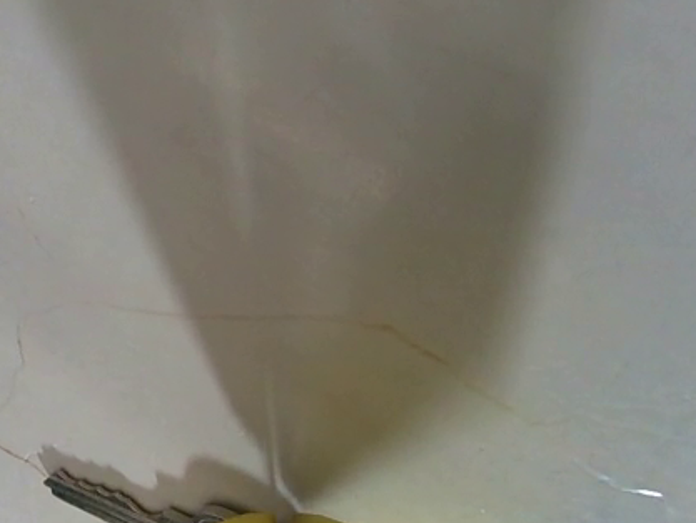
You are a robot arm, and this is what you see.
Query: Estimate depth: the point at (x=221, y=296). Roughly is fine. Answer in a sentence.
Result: From the lens, the point at (x=221, y=296) is about 8 centimetres away.
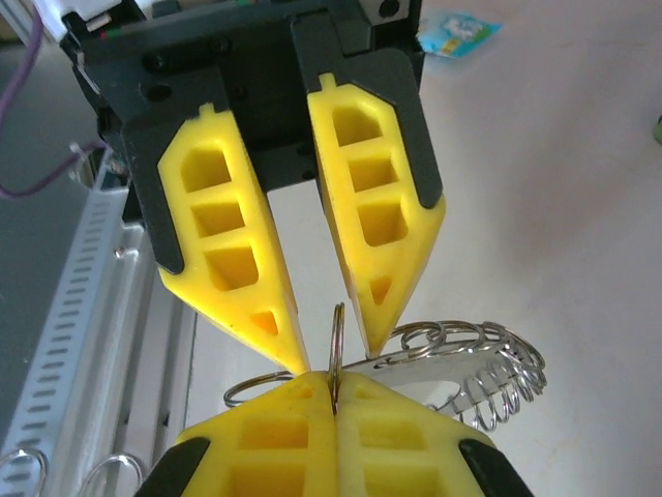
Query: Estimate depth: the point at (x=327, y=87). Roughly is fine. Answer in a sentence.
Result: From the lens, the point at (x=327, y=87) is about 10 centimetres away.
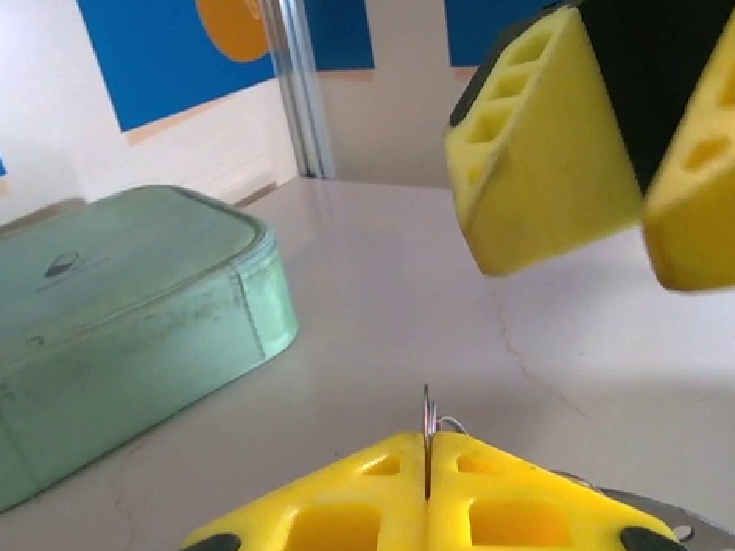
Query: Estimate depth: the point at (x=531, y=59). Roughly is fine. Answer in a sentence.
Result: From the lens, the point at (x=531, y=59) is about 14 centimetres away.
